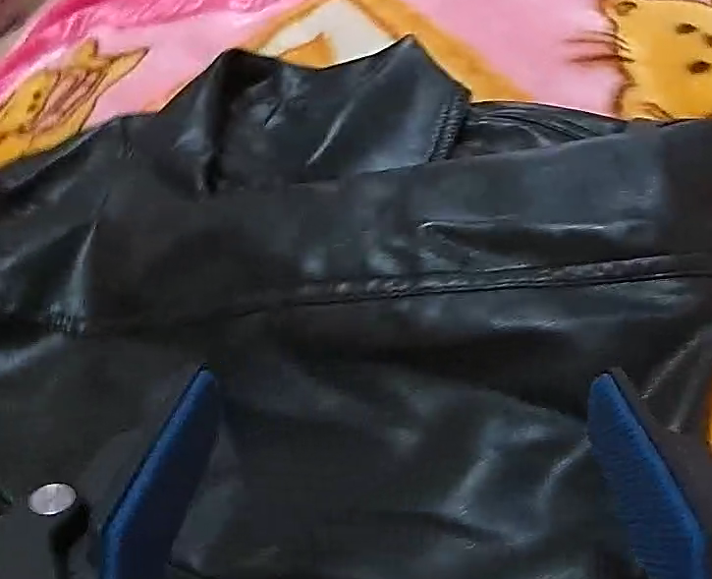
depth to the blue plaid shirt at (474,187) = not in this picture
the surface at (21,347) or the jacket at (390,265) farther away = the surface at (21,347)
the surface at (322,501) z distance from camera = 17.6 cm
